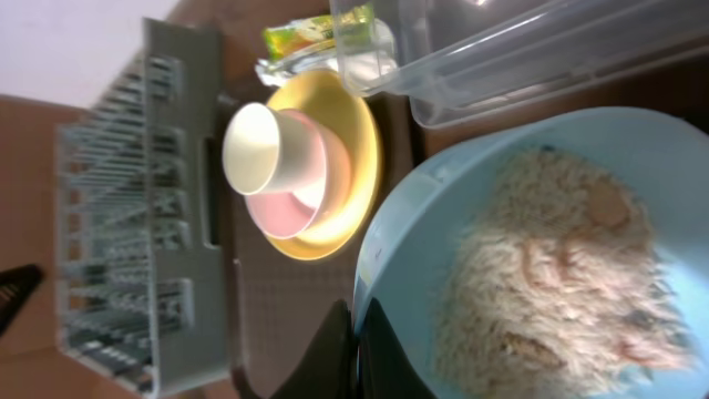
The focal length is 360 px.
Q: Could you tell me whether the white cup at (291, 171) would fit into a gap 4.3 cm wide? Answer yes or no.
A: No
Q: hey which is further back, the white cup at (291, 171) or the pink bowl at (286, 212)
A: pink bowl
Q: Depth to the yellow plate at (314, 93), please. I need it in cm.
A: 35.5
